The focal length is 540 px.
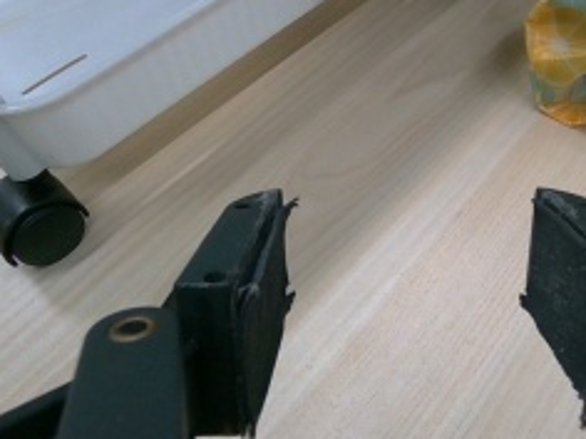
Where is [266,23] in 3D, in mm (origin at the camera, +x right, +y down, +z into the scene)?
(-12, -93, 255)

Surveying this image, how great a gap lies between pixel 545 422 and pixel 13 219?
0.219 meters

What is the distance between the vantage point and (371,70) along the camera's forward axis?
30.0 cm

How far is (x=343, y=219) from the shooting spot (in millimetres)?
243

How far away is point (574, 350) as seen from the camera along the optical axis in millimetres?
84

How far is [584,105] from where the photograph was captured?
24.3cm

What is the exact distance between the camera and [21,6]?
326 millimetres

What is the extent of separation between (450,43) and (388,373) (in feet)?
0.659

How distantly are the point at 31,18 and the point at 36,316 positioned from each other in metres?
0.174

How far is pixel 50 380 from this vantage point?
22.2cm

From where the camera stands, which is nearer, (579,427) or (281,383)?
(579,427)

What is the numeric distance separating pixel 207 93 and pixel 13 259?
0.422ft

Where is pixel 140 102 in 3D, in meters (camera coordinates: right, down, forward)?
(-0.062, -0.049, 0.231)

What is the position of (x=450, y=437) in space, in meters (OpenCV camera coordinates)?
(0.054, 0.075, 0.182)

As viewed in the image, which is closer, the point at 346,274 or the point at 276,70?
the point at 346,274

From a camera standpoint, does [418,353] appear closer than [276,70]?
Yes

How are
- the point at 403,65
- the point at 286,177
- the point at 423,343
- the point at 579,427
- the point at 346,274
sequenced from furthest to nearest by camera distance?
the point at 403,65, the point at 286,177, the point at 346,274, the point at 423,343, the point at 579,427

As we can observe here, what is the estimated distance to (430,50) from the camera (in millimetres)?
303

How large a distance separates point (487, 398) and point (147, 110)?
6.96 inches

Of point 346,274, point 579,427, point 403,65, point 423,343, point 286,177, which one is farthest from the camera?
point 403,65

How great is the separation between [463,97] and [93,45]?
195mm

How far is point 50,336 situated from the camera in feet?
0.766

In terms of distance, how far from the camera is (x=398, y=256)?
0.227 metres
